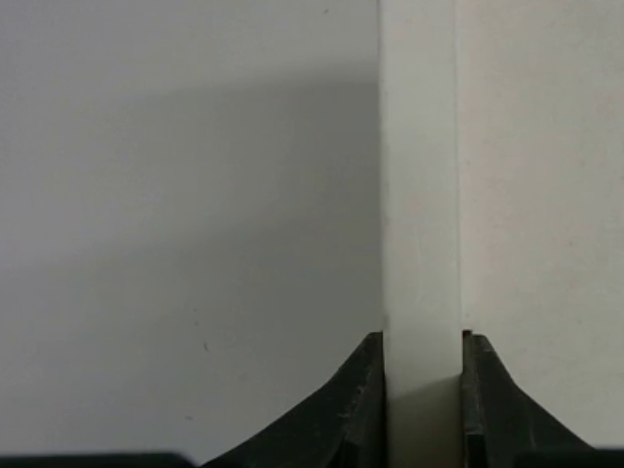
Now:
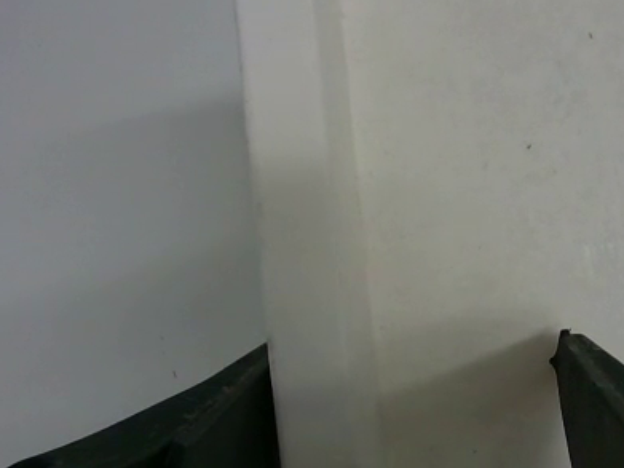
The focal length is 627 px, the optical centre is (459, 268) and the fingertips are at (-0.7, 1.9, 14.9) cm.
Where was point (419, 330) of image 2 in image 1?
[504, 320]
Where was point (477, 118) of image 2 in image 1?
[580, 116]
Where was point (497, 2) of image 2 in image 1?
[608, 1]
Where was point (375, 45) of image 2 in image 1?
[484, 34]
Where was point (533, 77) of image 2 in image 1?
out of view
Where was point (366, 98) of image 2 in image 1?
[470, 85]
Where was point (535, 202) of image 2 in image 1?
out of view
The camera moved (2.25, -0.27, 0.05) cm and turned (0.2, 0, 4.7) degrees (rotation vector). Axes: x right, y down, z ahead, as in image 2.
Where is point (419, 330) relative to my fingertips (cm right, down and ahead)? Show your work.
Match in image 1: (504, 320)
Lens distortion: small
Corrected for the turn = (504, 320) rotated by (-0.2, 0, -4.7) degrees = (508, 318)
Shift in x = 508 - 419 = 89 px
Pixels from centre = 508 - 459 = 49 px
Depth = (focal length * move right - pixels from centre * move ahead) / shift = (627 * 2.25 - 49 * 0.05) / 89 = (1410.75 - 2.45) / 89 = 1408.3 / 89 = 15.8 cm
Right of the camera = (x - centre x) * depth / focal length = (419 - 459) * 15.8 / 627 = -1.0 cm
Down from the camera = (y - centre y) * depth / focal length = (330 - 268) * 15.8 / 627 = 1.6 cm
Offset = (right, down, depth) - fingertips = (-1.0, 1.6, 15.8) - (-0.7, 1.9, 14.9) = (-0.3, -0.3, 0.9) cm
If I closed now, would that point be between the fingertips? maybe
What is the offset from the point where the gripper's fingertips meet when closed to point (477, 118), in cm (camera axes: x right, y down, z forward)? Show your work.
Match in image 1: (580, 116)
Lens distortion: small
Corrected for the turn = (580, 116) rotated by (-0.2, 0, -4.7) degrees = (567, 109)
Shift in x = 567 - 477 = 90 px
Pixels from centre = 567 - 459 = 108 px
Depth = (focal length * move right - pixels from centre * move ahead) / shift = (627 * 2.25 - 108 * 0.05) / 90 = (1410.75 - 5.4) / 90 = 1405.35 / 90 = 15.6 cm
Right of the camera = (x - centre x) * depth / focal length = (477 - 459) * 15.6 / 627 = 0.4 cm
Down from the camera = (y - centre y) * depth / focal length = (118 - 268) * 15.6 / 627 = -3.7 cm
Offset = (right, down, depth) - fingertips = (0.4, -3.7, 15.6) - (-0.7, 1.9, 14.9) = (1.1, -5.6, 0.7) cm
If I closed now, would that point be between the fingertips? no
